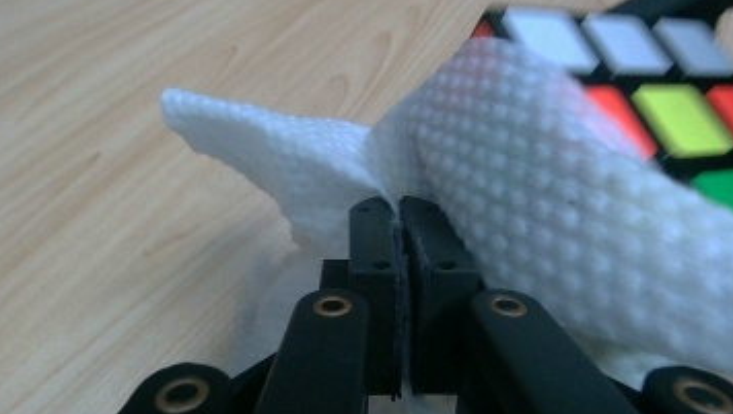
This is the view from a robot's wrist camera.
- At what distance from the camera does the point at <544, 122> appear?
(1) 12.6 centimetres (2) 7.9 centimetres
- (2) 7.9 centimetres
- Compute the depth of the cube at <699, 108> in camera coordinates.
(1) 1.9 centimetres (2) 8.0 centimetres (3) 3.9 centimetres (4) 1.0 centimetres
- (2) 8.0 centimetres
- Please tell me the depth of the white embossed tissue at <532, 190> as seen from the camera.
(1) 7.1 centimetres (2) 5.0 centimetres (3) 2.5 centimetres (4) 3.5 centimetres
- (1) 7.1 centimetres
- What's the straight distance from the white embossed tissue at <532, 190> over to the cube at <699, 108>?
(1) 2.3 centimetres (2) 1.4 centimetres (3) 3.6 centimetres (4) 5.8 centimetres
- (3) 3.6 centimetres
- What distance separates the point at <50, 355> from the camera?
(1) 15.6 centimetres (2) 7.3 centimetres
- (1) 15.6 centimetres
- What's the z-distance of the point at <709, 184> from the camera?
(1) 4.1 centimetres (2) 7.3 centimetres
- (2) 7.3 centimetres
